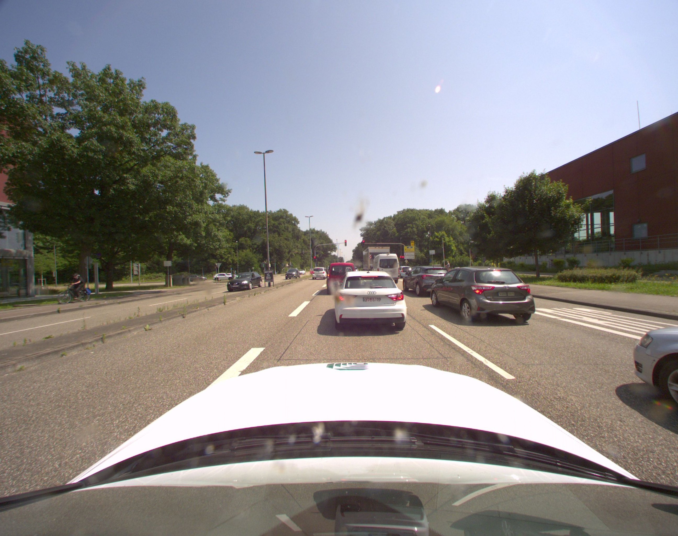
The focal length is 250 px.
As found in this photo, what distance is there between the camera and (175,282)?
37900mm

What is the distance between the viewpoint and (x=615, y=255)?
22.5 meters

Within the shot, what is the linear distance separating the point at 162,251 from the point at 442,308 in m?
41.7

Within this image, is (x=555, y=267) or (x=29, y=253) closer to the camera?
(x=29, y=253)

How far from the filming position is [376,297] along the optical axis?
5.91 m

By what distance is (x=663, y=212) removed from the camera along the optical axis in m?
20.4

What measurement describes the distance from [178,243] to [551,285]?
3564 cm

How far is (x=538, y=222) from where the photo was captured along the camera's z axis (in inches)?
731

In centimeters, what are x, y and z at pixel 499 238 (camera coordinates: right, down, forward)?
(1335, -235, 2166)

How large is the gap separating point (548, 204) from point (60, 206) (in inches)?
1248

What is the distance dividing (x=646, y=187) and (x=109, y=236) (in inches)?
1688

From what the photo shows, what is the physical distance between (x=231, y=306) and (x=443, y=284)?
803 centimetres

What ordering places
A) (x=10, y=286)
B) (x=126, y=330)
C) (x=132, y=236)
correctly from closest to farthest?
(x=126, y=330), (x=132, y=236), (x=10, y=286)

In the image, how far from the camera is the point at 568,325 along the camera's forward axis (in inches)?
248

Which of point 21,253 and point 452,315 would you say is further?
point 21,253

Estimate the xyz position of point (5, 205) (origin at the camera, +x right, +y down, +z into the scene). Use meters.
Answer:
(-25.27, -4.46, 18.92)

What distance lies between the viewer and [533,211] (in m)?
18.9

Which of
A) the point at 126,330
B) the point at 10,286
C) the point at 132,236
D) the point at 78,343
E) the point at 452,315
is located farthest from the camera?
the point at 10,286

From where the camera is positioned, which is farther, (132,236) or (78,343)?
(132,236)

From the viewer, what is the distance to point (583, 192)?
2717 cm

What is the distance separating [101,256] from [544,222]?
4227 cm

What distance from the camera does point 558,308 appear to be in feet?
28.6

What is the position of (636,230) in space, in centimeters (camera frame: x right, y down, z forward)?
(2584, -313, 2244)
